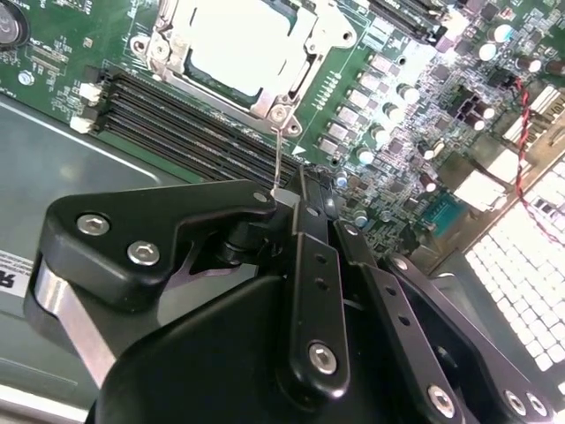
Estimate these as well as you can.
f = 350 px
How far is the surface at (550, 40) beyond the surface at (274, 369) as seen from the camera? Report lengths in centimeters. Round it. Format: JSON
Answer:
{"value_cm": 11}
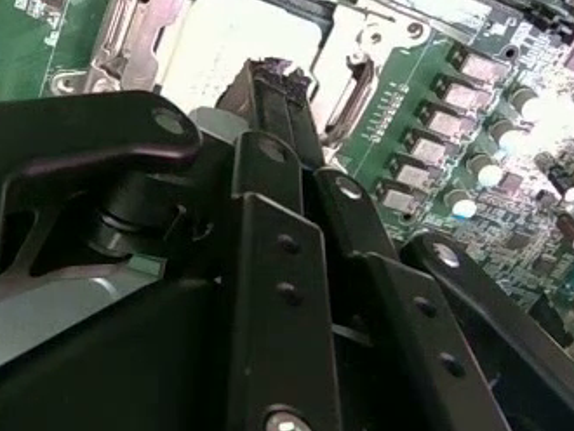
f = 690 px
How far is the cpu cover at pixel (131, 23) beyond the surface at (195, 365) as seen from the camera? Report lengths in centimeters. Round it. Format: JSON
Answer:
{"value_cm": 12}
